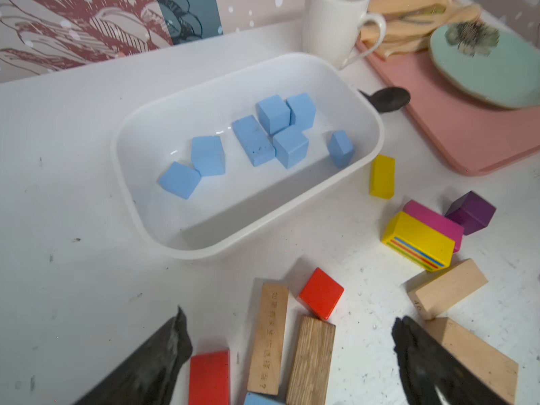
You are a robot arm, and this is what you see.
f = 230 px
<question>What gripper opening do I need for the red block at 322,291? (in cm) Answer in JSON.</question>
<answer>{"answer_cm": 2.9}</answer>
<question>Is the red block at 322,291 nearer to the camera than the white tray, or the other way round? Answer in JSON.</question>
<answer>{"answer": "red block"}</answer>
